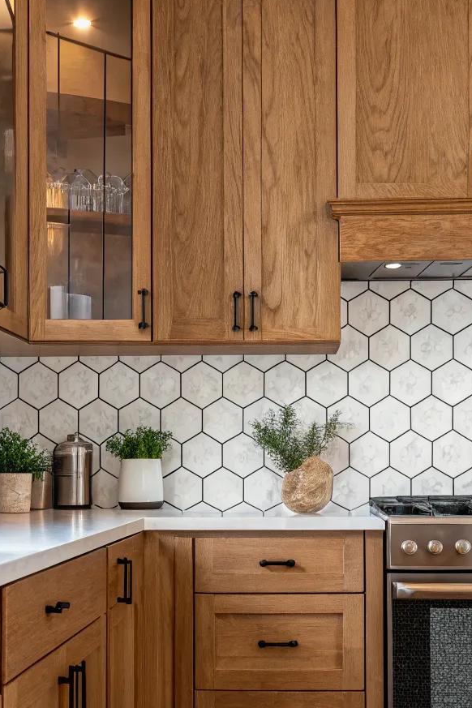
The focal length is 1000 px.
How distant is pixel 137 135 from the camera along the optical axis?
10.0 feet

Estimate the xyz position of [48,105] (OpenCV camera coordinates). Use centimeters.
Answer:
(-55, -72, 295)

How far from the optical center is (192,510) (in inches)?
131

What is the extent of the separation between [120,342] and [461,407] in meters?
1.18

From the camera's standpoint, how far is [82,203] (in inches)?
118

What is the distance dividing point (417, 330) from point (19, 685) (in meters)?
2.21

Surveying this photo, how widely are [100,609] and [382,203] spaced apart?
1.51 m

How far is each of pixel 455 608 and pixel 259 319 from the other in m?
1.01

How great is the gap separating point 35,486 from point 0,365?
490 millimetres

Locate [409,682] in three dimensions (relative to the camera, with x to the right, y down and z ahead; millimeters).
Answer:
(481, 909, 2731)

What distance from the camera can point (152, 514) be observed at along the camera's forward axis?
9.99 ft

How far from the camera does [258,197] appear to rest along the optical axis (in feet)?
10.1

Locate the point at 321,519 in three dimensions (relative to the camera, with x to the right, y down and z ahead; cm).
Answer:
(24, 47, 282)

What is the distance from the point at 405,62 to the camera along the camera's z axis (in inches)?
123

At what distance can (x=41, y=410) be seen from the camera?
3.39 m

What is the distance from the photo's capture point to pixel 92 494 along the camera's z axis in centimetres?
337

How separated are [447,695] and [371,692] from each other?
206 mm

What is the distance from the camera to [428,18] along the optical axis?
313cm
